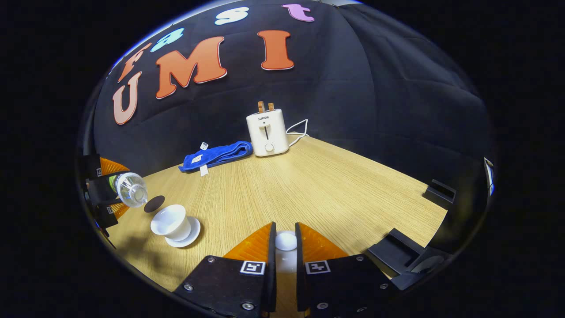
Q: Which is the more faraway one, the white teacup lid at 286,241 or point 254,197?
A: point 254,197
Q: Depth of point 215,236 from the viewer (m)? Number only.
A: 0.187
Q: I'd like the distance from the camera to the desk at 331,185. (in m) Number only.
A: 0.283
